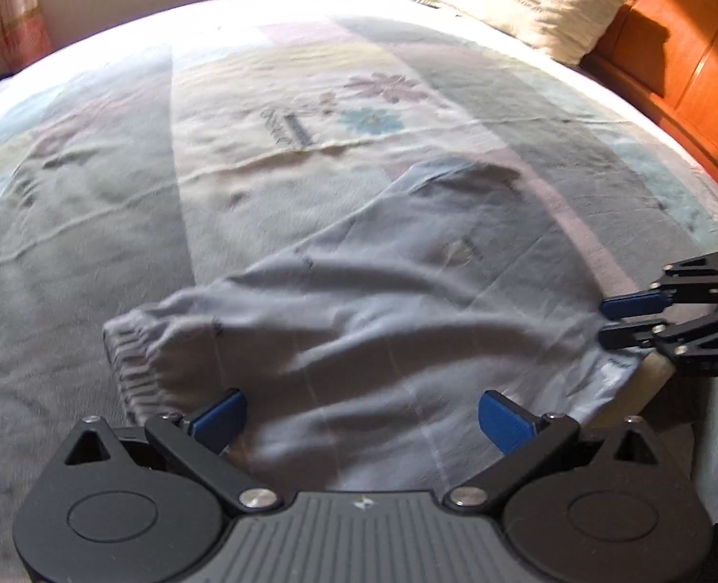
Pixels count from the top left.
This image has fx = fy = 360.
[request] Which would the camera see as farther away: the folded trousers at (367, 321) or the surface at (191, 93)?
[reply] surface at (191, 93)
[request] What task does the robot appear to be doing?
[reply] Folding or handling a garment
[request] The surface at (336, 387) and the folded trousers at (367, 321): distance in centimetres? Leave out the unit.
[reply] 4.1
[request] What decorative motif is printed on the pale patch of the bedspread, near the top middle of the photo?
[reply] The pale patch has flowers on it, including a pinkish one and a teal one.
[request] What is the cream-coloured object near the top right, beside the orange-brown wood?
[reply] It looks like a pillow or cushion.
